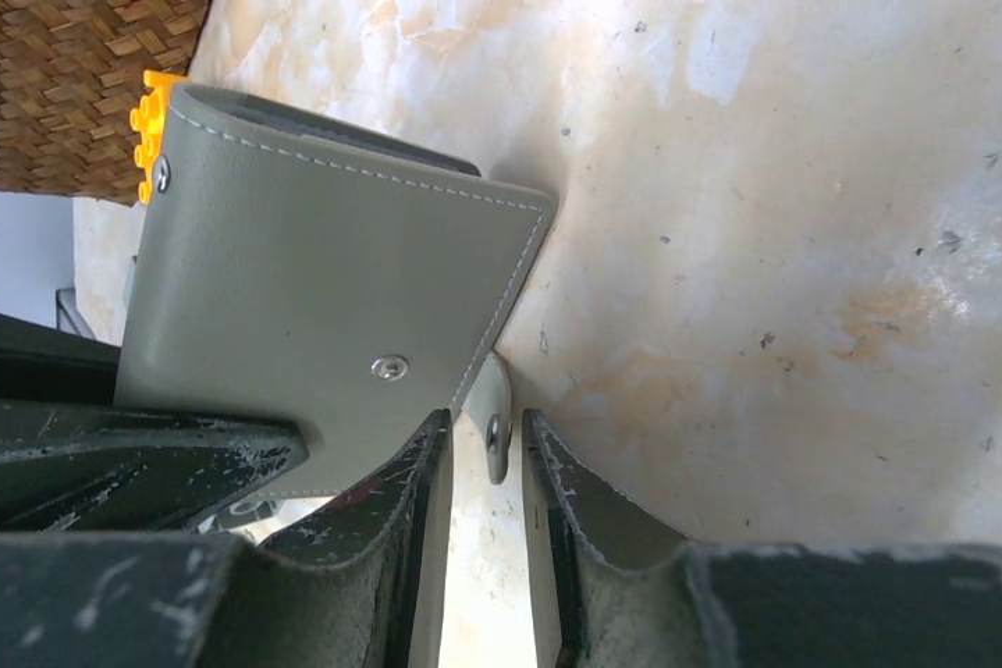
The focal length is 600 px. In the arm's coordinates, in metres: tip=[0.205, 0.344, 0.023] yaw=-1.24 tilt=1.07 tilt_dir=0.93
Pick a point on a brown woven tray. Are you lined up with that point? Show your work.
Brown woven tray: pixel (50, 59)
Going straight down, the gripper lands at: (511, 416)
Offset right in the picture ≈ -0.221 m
Offset up in the picture ≈ 0.134 m
Picture right, in the arm's axes = (cos(yaw), sin(yaw)) = (cos(-1.24), sin(-1.24)) = (0.325, -0.946)
Picture up, in the arm's axes = (-sin(yaw), cos(yaw)) = (0.946, 0.325)
Move = offset right × picture right + offset up × picture up = -0.221 × (0.325, -0.946) + 0.134 × (0.946, 0.325) = (0.055, 0.253) m
Goal = tip + move = (0.205, 0.344) + (0.055, 0.253) = (0.260, 0.597) m
Distance to move = √(0.055² + 0.253²) = 0.259 m
Lined up (within 0.02 m)? 0.259 ≥ 0.02, so no
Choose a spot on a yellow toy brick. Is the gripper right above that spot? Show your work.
Yellow toy brick: pixel (149, 112)
Going straight down, the gripper lands at: (511, 416)
Offset right in the picture ≈ -0.175 m
Offset up in the picture ≈ 0.108 m
Picture right, in the arm's axes = (cos(yaw), sin(yaw)) = (cos(-1.24), sin(-1.24)) = (0.325, -0.946)
Picture up, in the arm's axes = (-sin(yaw), cos(yaw)) = (0.946, 0.325)
Move = offset right × picture right + offset up × picture up = -0.175 × (0.325, -0.946) + 0.108 × (0.946, 0.325) = (0.045, 0.201) m
Goal = tip + move = (0.205, 0.344) + (0.045, 0.201) = (0.250, 0.545) m
Distance to move = √(0.045² + 0.201²) = 0.206 m
Lined up (within 0.02 m)? 0.206 ≥ 0.02, so no
